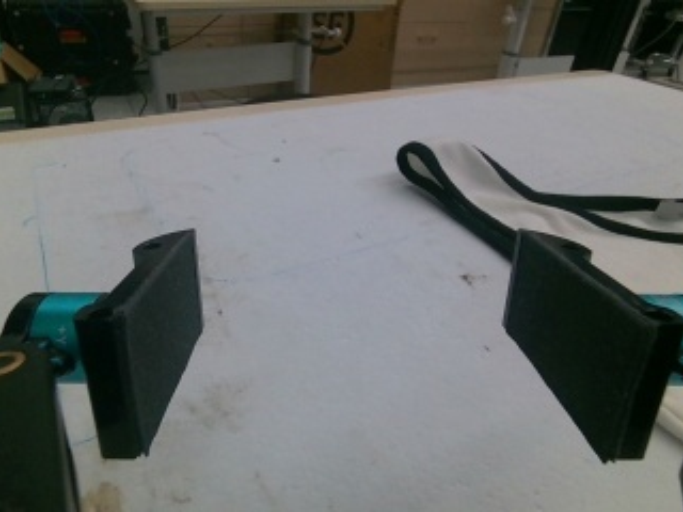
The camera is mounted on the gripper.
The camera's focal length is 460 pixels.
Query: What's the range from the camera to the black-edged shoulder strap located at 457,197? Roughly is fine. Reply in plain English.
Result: Looks like 11 inches.
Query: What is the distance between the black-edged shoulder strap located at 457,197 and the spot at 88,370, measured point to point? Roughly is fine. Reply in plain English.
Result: Just about 9 inches.
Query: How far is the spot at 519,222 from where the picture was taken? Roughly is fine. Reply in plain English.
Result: About 11 inches.
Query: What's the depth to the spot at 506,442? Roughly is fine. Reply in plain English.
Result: Maybe 6 inches.
